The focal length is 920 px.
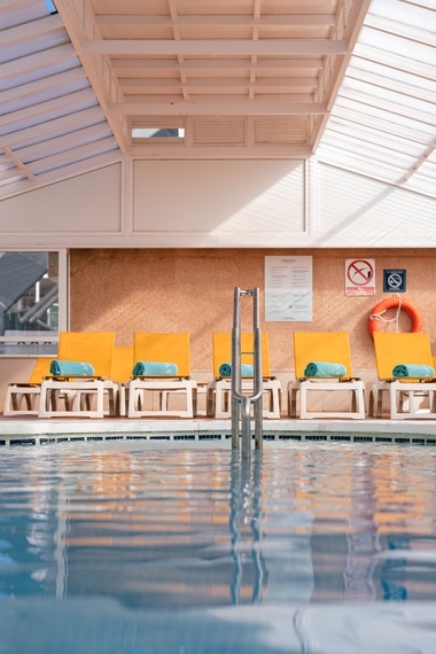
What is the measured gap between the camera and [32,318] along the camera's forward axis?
463 inches

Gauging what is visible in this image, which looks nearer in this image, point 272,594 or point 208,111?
point 272,594

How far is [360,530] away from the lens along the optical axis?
3.03m

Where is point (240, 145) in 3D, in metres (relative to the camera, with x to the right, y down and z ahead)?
(0.28, -2.31, 11.74)

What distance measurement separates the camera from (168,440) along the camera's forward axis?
771 centimetres

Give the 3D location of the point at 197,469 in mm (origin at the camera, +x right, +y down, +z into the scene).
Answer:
(-111, 792, 5119)

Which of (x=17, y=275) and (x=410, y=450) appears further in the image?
(x=17, y=275)

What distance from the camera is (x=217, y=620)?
188 centimetres

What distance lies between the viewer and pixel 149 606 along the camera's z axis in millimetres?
1993

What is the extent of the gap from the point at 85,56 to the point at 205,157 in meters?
3.48

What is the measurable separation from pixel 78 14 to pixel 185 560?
608cm

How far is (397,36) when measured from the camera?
26.5ft

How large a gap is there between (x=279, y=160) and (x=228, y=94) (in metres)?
1.15

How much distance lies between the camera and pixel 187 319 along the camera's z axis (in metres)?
12.0

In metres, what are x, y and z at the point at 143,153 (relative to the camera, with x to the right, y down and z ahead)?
(-0.93, -2.20, 11.70)

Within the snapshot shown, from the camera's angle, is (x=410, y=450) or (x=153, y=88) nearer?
(x=410, y=450)

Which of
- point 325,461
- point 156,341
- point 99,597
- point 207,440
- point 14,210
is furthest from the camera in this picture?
point 14,210

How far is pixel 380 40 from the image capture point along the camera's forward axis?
331 inches

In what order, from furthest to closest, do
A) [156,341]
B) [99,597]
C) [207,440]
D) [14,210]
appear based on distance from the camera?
[14,210] → [156,341] → [207,440] → [99,597]

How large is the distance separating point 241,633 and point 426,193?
33.9 ft

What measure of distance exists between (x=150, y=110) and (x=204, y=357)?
3.55 metres

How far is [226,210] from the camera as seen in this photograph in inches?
455

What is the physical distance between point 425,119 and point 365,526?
7381 millimetres
